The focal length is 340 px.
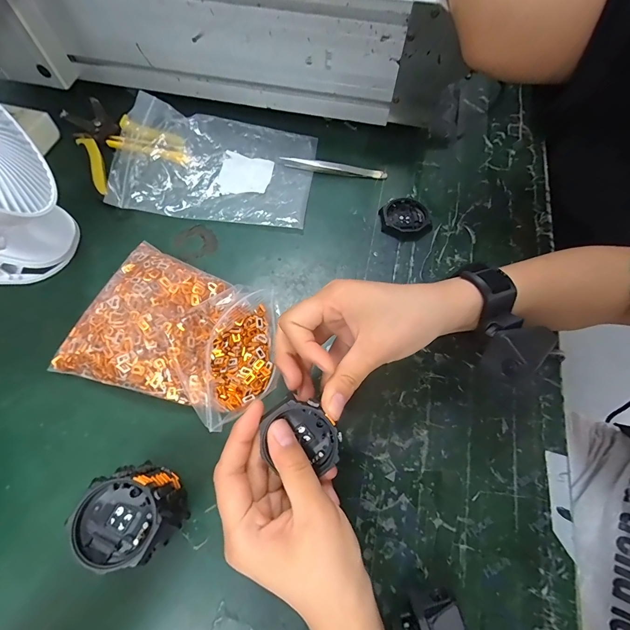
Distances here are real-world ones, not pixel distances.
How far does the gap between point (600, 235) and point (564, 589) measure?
0.57 metres

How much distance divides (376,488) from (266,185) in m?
0.33

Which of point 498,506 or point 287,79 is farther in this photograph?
point 287,79

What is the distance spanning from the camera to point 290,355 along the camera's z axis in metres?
0.24

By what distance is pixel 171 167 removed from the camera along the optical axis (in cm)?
39.2

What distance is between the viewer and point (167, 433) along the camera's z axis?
0.923ft

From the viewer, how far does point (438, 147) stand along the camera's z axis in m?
0.43

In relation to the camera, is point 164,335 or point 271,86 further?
point 271,86

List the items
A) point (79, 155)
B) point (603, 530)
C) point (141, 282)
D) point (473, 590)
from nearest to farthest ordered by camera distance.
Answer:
point (473, 590) < point (141, 282) < point (603, 530) < point (79, 155)

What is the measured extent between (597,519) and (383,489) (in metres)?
0.28

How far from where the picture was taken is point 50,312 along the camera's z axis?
0.33 metres

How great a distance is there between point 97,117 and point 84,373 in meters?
0.34

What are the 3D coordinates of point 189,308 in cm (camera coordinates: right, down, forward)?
(-11.2, -0.6, 30.1)

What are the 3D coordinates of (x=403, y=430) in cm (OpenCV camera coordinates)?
(7.5, 9.8, 28.4)

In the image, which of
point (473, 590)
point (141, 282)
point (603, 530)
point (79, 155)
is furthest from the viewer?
point (79, 155)

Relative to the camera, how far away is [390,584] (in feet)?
0.79

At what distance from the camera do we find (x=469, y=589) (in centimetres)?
23.9

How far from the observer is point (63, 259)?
1.138 ft

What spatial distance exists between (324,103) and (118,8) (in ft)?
0.76

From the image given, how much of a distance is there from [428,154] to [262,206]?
0.717ft

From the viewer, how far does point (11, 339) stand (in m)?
0.32

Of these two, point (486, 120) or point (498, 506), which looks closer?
point (498, 506)

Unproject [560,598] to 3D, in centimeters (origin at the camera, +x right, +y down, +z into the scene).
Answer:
(17.4, 20.1, 23.8)
